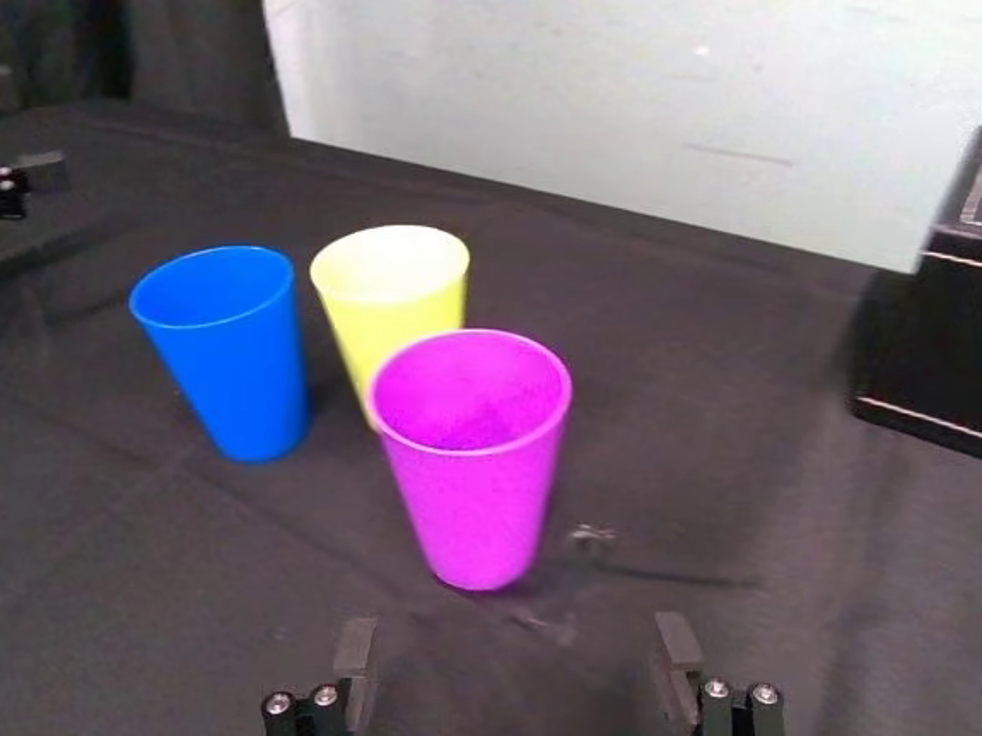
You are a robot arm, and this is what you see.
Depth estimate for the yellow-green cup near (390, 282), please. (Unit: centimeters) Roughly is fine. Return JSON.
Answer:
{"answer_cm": 31}
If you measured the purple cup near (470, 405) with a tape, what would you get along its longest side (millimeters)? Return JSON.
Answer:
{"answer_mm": 89}
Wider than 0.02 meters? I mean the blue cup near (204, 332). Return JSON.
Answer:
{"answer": true}
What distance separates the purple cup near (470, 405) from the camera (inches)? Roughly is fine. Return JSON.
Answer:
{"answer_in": 10}
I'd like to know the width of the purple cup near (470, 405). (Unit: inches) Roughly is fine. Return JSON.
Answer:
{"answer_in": 2}
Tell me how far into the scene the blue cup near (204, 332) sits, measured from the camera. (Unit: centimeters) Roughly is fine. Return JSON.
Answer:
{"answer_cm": 25}
